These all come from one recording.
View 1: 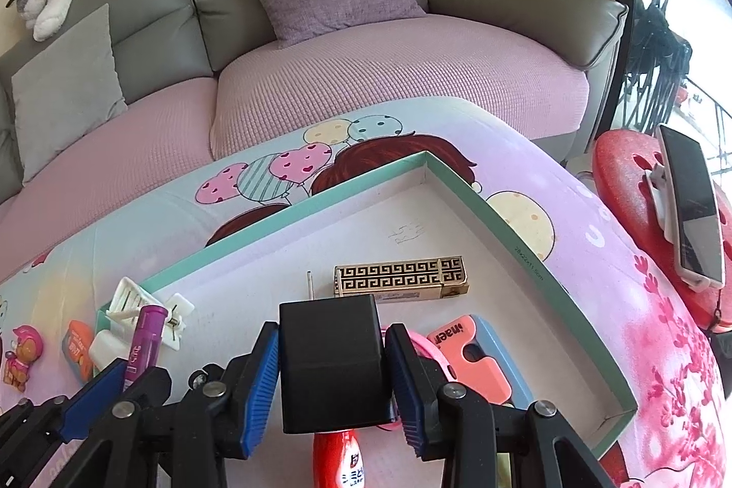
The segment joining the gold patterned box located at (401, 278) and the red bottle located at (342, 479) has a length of 11.7cm.
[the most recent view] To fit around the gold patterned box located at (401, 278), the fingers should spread 2.4cm.
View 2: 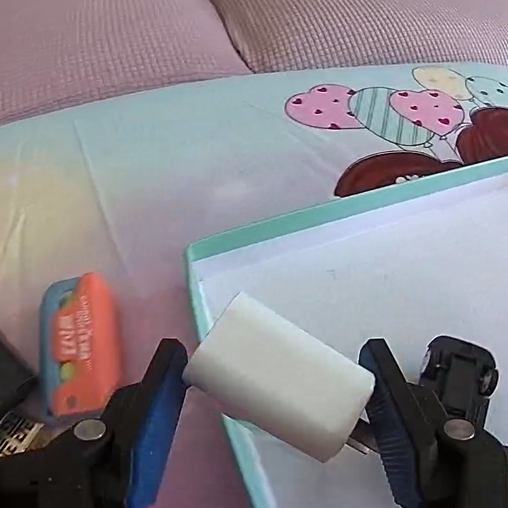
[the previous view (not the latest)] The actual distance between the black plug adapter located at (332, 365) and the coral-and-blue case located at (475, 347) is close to 8.3cm.
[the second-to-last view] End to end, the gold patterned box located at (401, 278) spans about 8.1cm.
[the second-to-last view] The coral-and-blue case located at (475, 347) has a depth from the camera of 14.3cm.
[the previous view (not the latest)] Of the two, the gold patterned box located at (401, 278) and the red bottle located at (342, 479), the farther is the gold patterned box.
